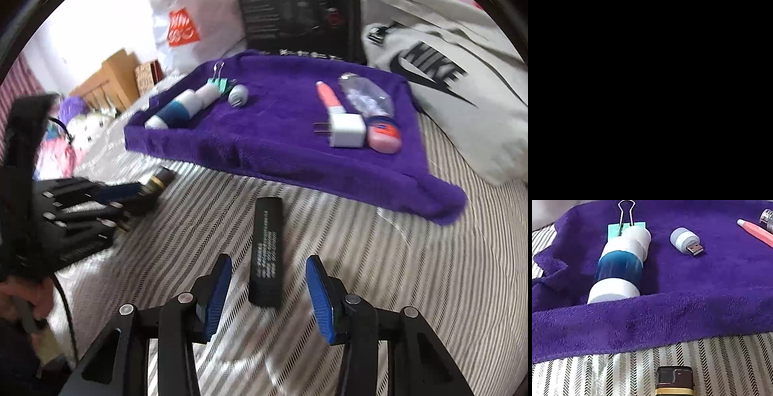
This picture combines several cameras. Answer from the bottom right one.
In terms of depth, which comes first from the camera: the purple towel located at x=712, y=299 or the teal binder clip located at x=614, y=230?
The purple towel.
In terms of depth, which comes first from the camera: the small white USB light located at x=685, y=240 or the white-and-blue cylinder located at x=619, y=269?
The white-and-blue cylinder.
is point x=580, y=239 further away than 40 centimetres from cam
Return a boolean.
False
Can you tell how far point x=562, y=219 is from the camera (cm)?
24.7 centimetres.
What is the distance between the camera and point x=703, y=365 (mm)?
136 millimetres.
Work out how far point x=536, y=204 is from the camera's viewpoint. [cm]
27.4 centimetres.
